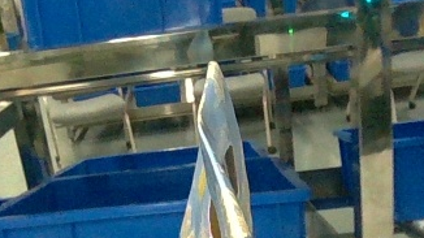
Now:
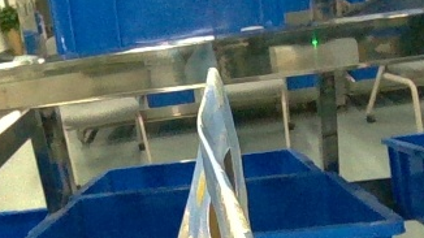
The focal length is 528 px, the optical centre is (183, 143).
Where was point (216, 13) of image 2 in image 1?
[165, 16]
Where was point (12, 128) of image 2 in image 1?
out of view
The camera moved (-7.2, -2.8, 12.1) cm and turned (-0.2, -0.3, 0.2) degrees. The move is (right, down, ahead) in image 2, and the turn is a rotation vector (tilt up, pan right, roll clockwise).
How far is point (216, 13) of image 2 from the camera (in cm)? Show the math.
In image 1: (165, 16)
Lens distortion: small
Corrected for the turn = (165, 16) rotated by (0.2, 0.3, -0.2) degrees = (167, 14)
Shift in x = 167 - 216 = -49 px
Pixels from centre = 167 - 183 = -16 px
Depth = (focal length * move right - pixels from centre * move ahead) / shift = (528 * (-7.2) - (-16) * 12.1) / (-49) = (-3801.6 - (-193.6)) / (-49) = -3608 / (-49) = 73.6 cm
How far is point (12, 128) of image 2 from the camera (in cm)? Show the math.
In image 1: out of view, so can't triangulate
Estimated depth: about 110.9 cm
